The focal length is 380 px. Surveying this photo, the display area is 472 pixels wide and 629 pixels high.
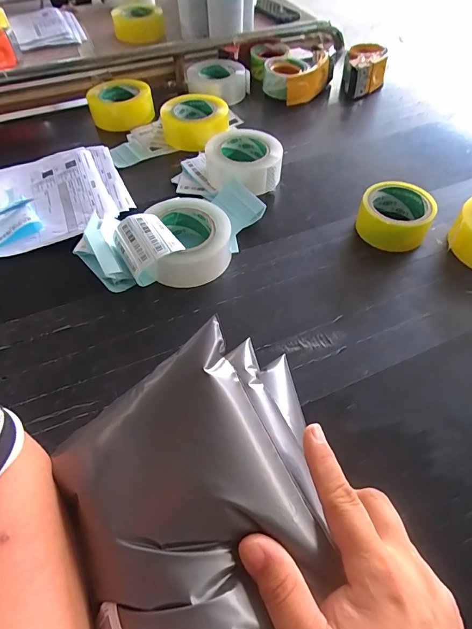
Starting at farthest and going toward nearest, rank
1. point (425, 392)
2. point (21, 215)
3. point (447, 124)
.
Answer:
point (447, 124), point (21, 215), point (425, 392)

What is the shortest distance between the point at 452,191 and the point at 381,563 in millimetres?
562

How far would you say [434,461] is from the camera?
0.36m

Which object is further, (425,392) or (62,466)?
(425,392)

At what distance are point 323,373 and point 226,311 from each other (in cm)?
13.7

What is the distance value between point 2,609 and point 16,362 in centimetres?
28.6

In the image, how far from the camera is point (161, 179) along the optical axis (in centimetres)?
57.6

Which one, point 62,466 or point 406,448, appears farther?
point 406,448

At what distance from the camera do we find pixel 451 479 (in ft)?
1.15

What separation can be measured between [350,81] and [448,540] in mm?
727

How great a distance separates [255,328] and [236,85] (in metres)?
0.48

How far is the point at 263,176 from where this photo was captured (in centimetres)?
55.0

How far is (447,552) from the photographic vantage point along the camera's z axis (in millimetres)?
320

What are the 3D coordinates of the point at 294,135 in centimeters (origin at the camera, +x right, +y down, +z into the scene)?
(10.5, -32.1, 67.4)

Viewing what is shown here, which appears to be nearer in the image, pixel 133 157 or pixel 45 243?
pixel 45 243

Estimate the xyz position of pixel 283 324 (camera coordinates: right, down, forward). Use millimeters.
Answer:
(57, 12, 451)

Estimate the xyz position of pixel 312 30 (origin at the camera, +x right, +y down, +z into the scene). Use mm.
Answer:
(152, -568, 753)

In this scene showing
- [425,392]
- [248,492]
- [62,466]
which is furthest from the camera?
[425,392]

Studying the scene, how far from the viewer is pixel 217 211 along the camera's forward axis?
1.565ft

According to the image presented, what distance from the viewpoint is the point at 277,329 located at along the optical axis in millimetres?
446

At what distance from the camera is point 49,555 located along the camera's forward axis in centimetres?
19.3

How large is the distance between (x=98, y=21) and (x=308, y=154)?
37.6cm

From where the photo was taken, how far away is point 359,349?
0.43 m
